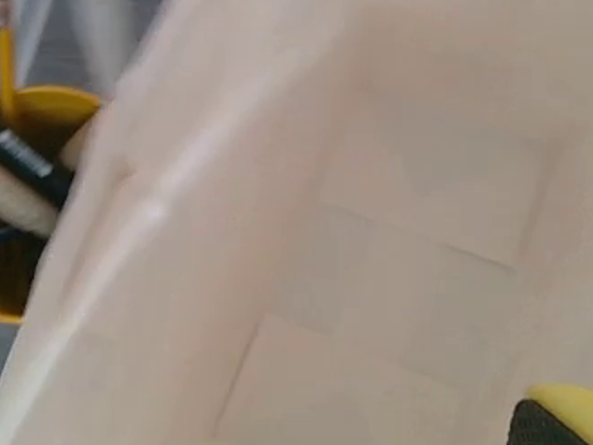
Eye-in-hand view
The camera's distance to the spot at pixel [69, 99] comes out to 27cm.
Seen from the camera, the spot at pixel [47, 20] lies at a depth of 40cm.
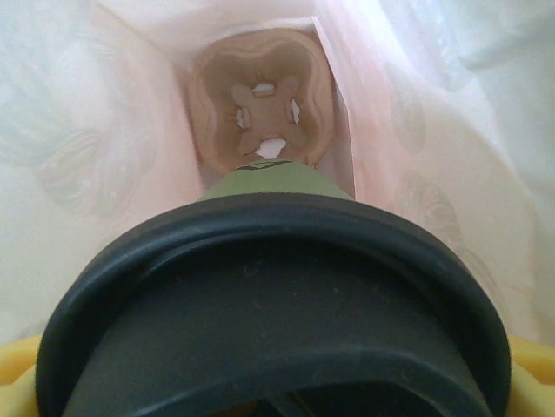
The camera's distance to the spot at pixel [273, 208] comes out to 6cm.
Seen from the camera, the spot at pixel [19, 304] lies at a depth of 30cm.
